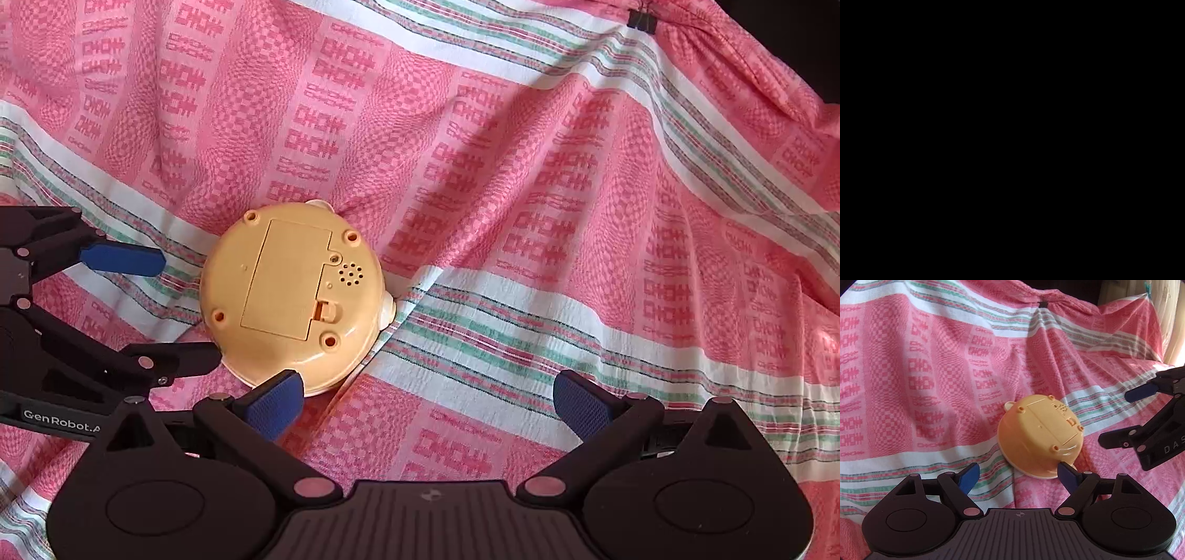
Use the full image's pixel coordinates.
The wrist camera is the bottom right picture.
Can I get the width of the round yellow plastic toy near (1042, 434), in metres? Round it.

0.09

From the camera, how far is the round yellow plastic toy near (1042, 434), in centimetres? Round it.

16

